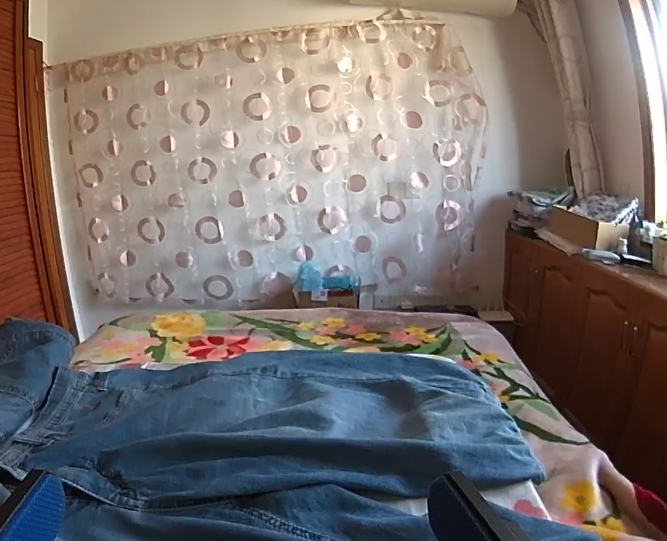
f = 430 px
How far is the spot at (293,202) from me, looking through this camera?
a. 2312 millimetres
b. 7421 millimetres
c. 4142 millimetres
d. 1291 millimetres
a. 2312 millimetres
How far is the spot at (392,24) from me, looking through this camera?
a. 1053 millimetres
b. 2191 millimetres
b. 2191 millimetres
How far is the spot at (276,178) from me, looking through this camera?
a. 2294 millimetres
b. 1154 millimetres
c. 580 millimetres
a. 2294 millimetres
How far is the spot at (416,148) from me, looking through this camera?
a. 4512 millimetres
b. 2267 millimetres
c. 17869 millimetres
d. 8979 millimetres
b. 2267 millimetres
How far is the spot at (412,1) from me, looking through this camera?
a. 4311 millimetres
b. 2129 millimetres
b. 2129 millimetres
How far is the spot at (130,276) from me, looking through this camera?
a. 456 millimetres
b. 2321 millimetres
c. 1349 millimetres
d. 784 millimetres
b. 2321 millimetres
